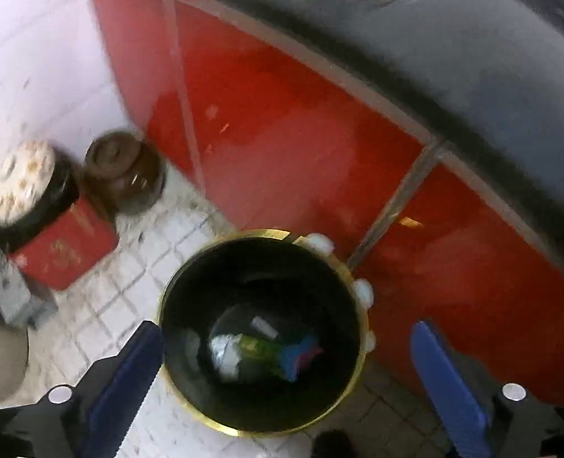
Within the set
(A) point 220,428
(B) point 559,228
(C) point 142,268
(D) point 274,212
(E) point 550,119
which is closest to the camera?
(B) point 559,228

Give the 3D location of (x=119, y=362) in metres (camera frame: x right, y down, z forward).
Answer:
(-0.047, 0.038, 0.085)

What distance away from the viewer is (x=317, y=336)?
535 millimetres

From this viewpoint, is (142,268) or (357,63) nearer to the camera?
(357,63)

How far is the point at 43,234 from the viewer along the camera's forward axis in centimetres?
64.5

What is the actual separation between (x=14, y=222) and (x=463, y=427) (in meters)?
0.84

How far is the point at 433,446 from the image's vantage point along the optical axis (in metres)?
0.72

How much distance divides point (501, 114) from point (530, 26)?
0.24 metres

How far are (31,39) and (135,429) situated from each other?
3.187 feet

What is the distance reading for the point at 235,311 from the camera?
0.60 meters

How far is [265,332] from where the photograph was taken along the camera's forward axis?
0.59 metres

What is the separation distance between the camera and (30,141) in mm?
663

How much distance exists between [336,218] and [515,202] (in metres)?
0.27

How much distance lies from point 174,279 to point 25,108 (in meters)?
0.68

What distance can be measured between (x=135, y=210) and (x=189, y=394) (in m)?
0.70

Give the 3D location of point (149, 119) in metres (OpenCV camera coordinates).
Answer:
(-0.329, -0.273, 0.782)

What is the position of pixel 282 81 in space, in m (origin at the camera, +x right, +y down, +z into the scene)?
(0.000, -0.152, 0.331)

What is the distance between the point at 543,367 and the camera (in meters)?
0.30

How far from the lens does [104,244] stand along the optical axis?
33.76 inches

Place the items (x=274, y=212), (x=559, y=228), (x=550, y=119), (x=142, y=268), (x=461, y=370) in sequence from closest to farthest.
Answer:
(x=461, y=370), (x=559, y=228), (x=550, y=119), (x=274, y=212), (x=142, y=268)

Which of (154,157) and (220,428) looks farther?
(154,157)

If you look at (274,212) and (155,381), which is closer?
(274,212)

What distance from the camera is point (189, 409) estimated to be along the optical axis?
32.1 centimetres
